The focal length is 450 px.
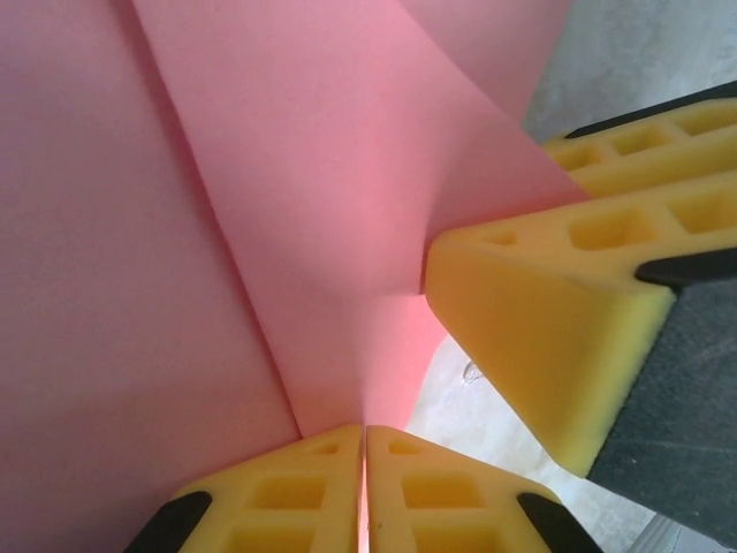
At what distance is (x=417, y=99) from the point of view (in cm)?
7.6

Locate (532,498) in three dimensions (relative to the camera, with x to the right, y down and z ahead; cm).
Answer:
(2.4, 3.0, 6.2)

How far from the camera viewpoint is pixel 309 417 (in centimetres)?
8.4

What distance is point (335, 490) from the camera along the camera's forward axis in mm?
64

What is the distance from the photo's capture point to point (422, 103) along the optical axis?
0.08m

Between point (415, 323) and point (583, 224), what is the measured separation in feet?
0.13

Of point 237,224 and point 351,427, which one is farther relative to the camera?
point 351,427

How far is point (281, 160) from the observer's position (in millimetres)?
66

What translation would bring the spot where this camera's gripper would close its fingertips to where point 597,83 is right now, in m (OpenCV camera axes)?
(0.064, -0.088, 0.029)

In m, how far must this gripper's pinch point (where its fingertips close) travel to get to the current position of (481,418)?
0.05

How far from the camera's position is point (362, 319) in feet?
0.28

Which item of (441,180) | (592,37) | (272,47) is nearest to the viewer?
(272,47)

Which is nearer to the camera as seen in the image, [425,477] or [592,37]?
[425,477]

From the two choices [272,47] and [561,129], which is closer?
[272,47]

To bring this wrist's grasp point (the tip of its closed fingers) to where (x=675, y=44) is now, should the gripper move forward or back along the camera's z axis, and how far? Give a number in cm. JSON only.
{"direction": "forward", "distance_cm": 5.6}

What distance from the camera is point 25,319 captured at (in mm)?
51

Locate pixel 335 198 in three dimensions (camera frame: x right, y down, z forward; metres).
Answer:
(-0.004, -0.013, 0.074)

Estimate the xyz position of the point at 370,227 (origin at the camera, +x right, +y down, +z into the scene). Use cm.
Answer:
(0.2, -0.9, 8.1)

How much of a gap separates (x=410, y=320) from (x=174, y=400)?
0.05 meters

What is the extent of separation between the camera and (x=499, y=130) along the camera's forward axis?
7.5 centimetres

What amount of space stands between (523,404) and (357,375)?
34 mm

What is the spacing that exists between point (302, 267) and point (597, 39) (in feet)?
0.34

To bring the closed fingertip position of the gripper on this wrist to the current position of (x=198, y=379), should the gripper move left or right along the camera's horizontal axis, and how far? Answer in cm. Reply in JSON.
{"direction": "left", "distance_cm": 2.5}

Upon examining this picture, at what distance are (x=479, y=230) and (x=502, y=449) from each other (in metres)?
0.10

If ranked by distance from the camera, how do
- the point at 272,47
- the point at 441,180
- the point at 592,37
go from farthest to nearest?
the point at 592,37 > the point at 441,180 > the point at 272,47

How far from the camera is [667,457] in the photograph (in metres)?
0.05
